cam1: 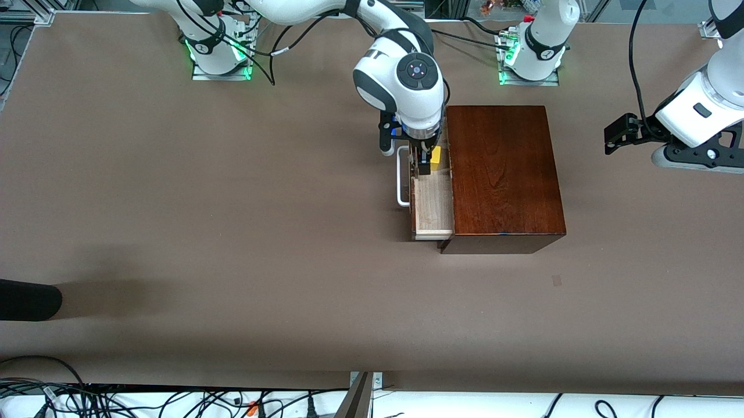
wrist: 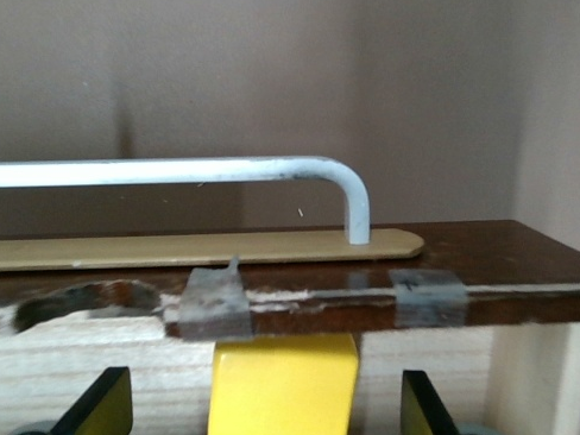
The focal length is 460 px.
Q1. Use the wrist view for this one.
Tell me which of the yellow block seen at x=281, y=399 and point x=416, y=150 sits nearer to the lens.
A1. The yellow block seen at x=281, y=399.

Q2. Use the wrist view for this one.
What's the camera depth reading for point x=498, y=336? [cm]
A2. 21.0cm.

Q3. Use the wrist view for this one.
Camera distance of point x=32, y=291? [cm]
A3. 13.9cm.

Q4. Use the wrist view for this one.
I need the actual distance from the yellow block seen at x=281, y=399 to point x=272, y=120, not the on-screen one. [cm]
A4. 18.2cm.

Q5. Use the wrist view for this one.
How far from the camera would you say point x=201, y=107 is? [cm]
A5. 29.5cm.

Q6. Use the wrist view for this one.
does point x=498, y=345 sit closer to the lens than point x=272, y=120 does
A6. Yes.

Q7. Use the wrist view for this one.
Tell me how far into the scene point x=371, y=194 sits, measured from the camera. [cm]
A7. 31.4cm.

